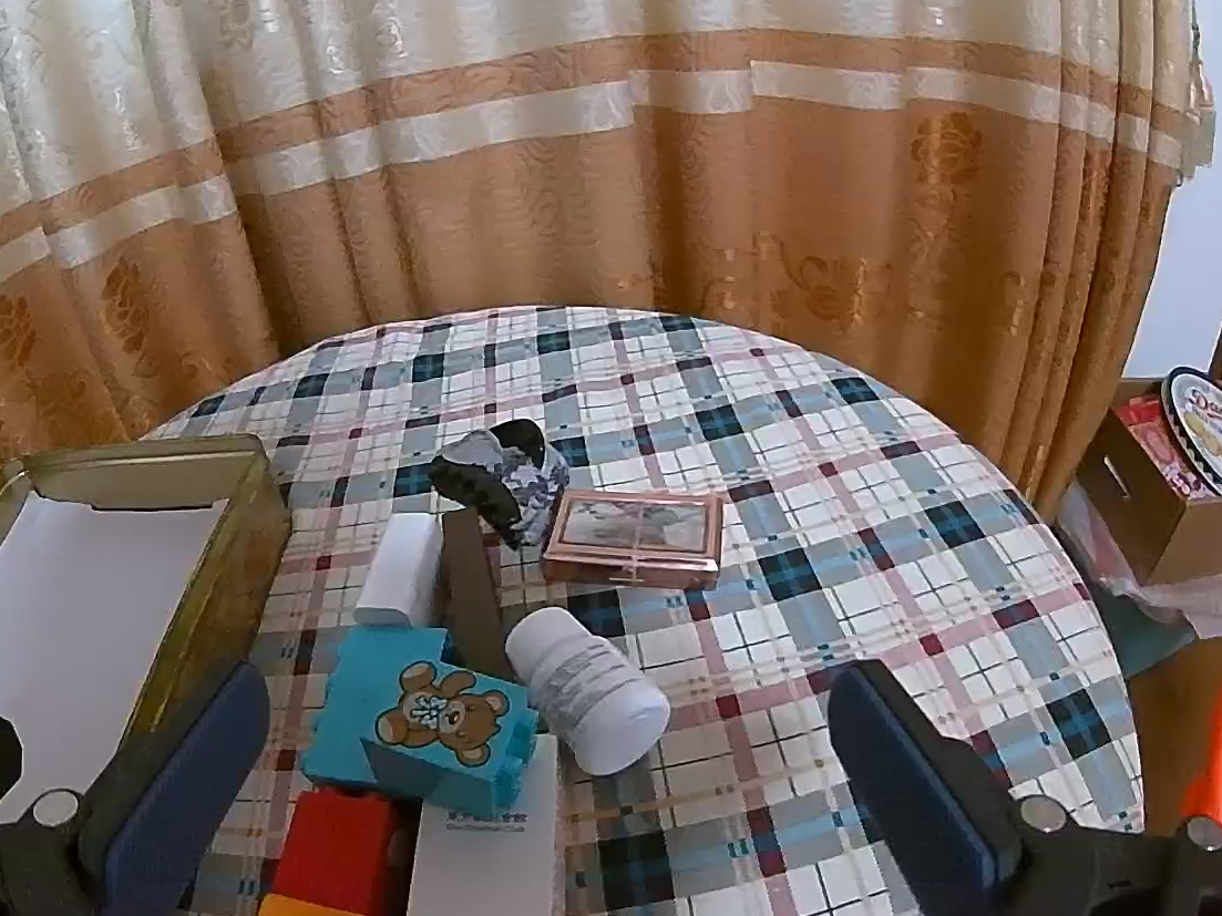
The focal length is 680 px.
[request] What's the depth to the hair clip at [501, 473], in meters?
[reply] It's 0.302 meters away.
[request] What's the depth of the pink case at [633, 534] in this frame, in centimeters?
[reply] Estimated at 27.9 centimeters.
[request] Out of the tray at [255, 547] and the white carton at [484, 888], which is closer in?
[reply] It's the white carton.
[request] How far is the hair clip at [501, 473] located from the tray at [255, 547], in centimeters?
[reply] That's roughly 11.8 centimeters.
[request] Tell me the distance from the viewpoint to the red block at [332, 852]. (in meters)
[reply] I'd estimate 0.170 meters.
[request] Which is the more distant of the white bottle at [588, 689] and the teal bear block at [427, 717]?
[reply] The more distant is the white bottle.
